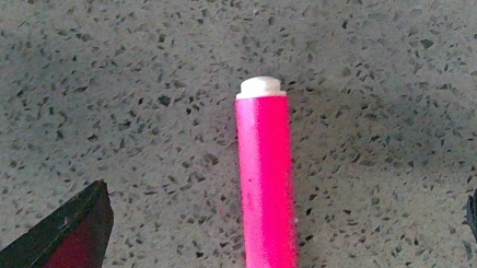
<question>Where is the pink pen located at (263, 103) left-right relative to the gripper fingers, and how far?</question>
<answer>Left by 0.4 cm</answer>
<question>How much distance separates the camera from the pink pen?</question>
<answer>12.4 cm</answer>
